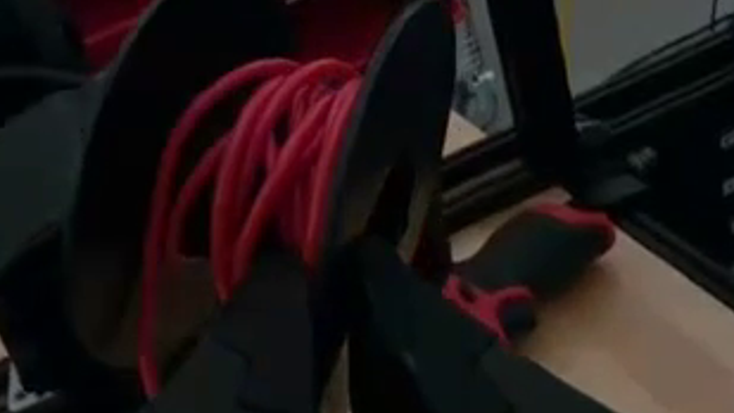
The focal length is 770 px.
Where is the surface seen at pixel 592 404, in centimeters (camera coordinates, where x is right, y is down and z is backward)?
(1.9, 1.6, -6.8)

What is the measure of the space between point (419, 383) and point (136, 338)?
0.07 meters

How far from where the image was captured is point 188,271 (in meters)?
0.13

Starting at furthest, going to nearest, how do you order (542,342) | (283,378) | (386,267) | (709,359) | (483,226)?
(483,226) > (542,342) > (709,359) > (386,267) > (283,378)

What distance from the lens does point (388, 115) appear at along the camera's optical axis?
0.11m

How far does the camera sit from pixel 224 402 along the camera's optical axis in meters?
0.06

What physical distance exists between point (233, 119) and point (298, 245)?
3.2 centimetres

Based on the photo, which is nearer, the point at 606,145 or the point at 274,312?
the point at 274,312

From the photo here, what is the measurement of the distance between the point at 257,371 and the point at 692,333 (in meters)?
0.44

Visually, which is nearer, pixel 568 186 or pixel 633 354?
pixel 633 354

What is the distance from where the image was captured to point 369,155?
0.359 feet

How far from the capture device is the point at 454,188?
0.61 metres

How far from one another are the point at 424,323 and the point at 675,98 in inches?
23.56

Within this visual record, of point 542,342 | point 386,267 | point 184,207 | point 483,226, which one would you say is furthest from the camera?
point 483,226

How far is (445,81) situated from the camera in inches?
5.39

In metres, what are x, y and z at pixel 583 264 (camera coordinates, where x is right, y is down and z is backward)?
(0.132, 0.035, -0.502)

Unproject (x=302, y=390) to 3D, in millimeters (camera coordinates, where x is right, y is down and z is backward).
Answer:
(-6, 15, -66)

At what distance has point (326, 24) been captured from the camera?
77.02 inches

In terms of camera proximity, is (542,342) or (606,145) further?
(606,145)

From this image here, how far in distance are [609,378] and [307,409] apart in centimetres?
41.6

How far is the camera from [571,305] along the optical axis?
501 millimetres

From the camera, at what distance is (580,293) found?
0.51 metres

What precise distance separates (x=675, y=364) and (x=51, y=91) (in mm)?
365
